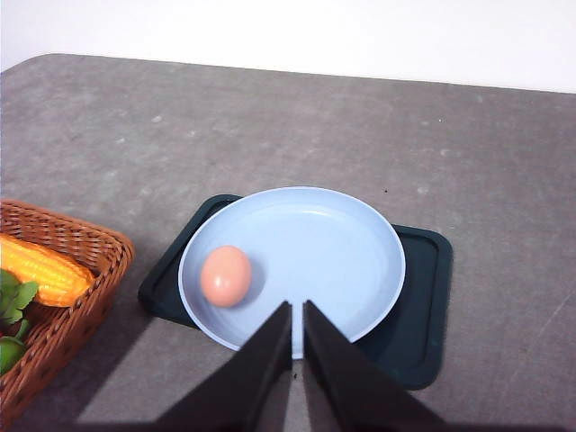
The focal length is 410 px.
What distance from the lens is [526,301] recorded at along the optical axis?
1.145 ft

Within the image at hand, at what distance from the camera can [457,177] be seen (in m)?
0.477

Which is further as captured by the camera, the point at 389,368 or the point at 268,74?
the point at 268,74

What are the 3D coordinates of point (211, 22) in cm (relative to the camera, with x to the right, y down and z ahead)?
(-14.7, -33.6, 71.1)

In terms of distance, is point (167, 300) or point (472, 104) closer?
point (167, 300)

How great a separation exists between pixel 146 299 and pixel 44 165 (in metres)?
0.310

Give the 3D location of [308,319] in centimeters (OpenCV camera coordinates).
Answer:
(0.3, 2.8, 10.8)

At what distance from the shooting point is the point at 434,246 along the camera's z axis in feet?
1.297

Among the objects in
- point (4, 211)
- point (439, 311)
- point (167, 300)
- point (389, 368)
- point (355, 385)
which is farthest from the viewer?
point (4, 211)

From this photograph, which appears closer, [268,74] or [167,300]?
[167,300]

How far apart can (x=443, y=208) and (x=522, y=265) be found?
96 millimetres

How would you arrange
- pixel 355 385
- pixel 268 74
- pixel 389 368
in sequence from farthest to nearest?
pixel 268 74
pixel 389 368
pixel 355 385

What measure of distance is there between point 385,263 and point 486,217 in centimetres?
13.7

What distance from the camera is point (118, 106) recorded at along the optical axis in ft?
2.179

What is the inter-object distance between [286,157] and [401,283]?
25.8 cm

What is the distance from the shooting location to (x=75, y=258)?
37.5 cm

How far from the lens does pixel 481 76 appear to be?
630 mm

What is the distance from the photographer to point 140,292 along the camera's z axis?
0.373 m

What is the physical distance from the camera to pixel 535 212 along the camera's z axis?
0.427m

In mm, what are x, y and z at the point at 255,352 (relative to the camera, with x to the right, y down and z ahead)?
(-9, 30, 89)

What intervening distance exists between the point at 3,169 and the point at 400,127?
0.544m

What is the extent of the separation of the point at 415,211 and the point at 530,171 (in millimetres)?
157

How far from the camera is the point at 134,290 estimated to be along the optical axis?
38.4 cm
